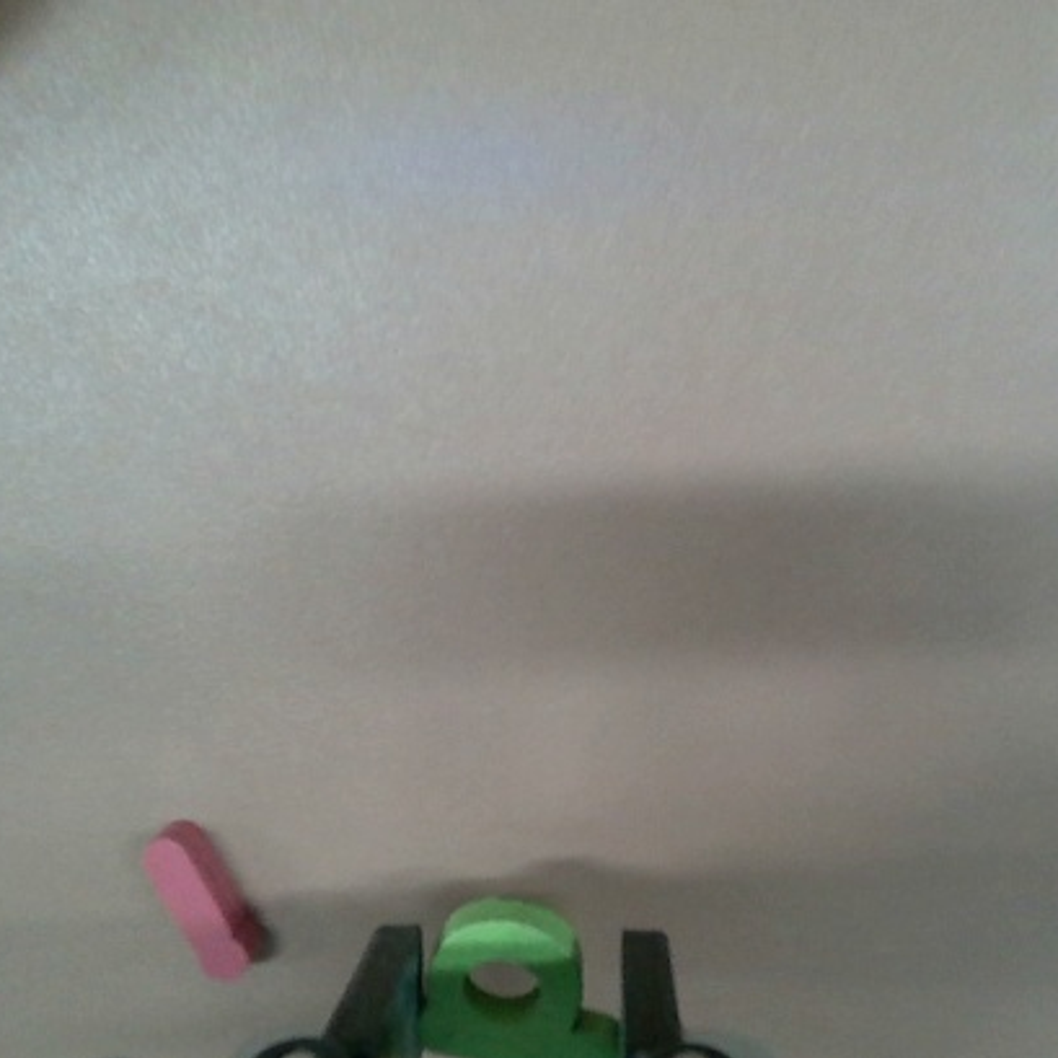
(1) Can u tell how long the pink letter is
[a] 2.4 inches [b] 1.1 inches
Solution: [b]
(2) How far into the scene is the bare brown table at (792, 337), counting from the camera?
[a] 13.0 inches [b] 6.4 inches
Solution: [b]
